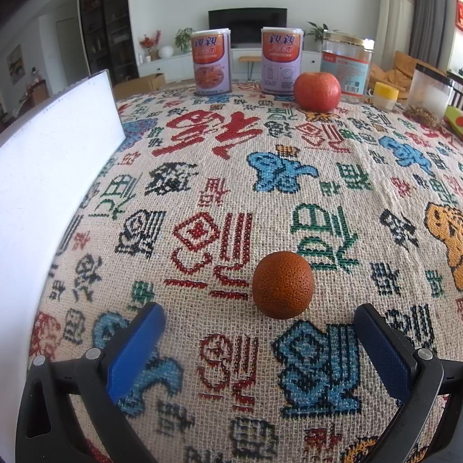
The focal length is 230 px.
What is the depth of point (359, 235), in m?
0.142
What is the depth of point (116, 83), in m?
1.957
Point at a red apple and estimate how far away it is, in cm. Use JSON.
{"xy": [317, 91], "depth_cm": 23.7}
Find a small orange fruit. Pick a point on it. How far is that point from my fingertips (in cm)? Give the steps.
Where the fingertips would meet: pixel (258, 300), depth ≈ 13.1 cm
Small orange fruit: pixel (282, 286), depth ≈ 9.2 cm
Forward = object depth - fingertip depth = 9.2 - 13.1 = -3.9 cm
Right of the fingertips ≈ 1.0 cm
Down from the fingertips ≈ -1.6 cm
Distance = √(forward² + right² + down²) = √((-3.9)² + 1.0² + (-1.6)²) = 4.3 cm
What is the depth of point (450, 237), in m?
0.141
